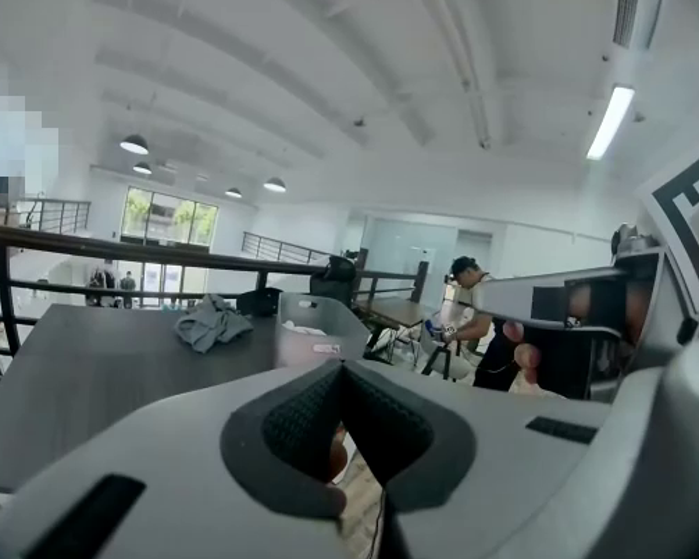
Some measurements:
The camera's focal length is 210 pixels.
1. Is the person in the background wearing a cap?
Yes, the person is wearing a dark cap.
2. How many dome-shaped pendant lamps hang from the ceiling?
Four
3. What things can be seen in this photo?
A table, a crumpled grey cloth, a plastic bin, railings, ceiling lamps, a window and a person
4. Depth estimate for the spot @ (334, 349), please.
Somewhere near 0.58 m.
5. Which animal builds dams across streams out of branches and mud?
The beaver
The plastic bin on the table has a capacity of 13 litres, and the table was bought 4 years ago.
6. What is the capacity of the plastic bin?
The plastic bin has a capacity of 13 litres.
